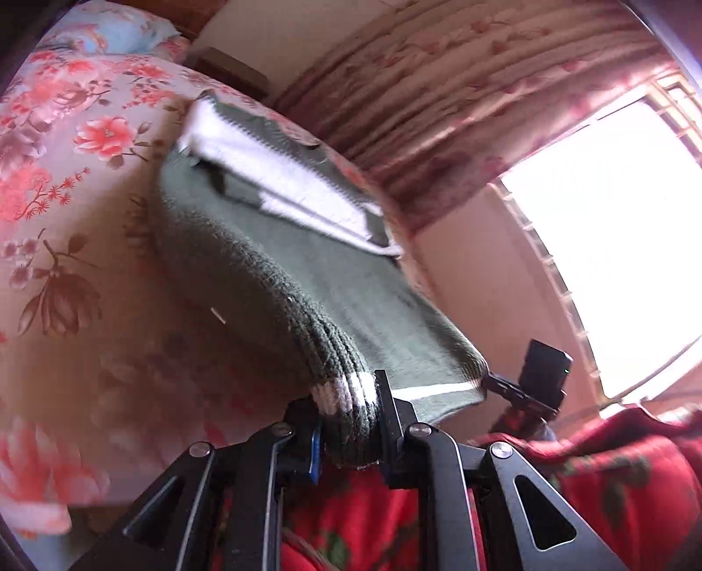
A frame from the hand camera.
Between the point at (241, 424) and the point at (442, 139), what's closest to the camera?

the point at (241, 424)

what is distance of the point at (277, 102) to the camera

1.252 m

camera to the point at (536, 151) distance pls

0.542 m

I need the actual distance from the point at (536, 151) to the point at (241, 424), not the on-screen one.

0.899 m

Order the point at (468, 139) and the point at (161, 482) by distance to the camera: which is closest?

the point at (161, 482)

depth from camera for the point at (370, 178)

0.734 m

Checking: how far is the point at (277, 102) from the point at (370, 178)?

1.112 m

